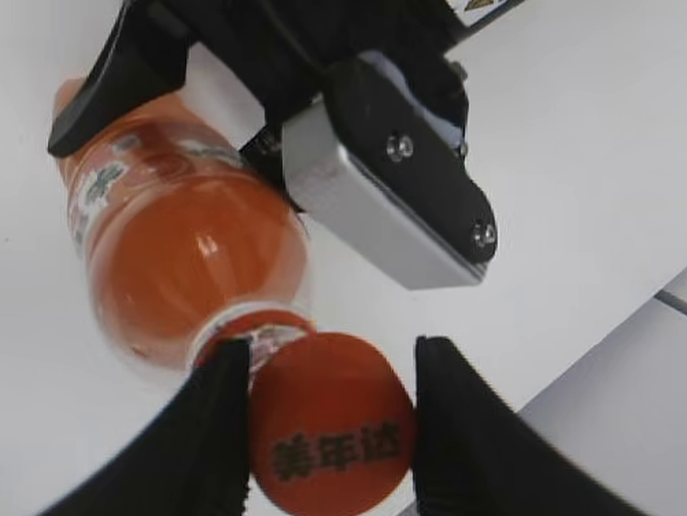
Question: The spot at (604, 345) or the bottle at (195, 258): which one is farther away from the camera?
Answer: spot at (604, 345)

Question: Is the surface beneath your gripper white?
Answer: Yes, it's white.

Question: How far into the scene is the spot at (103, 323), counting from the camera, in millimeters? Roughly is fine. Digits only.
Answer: 166

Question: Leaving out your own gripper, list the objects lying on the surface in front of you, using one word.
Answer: Bottle

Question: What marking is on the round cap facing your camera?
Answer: It has dark Chinese characters reading 美年达 printed across it.

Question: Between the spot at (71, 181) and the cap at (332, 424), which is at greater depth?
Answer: spot at (71, 181)

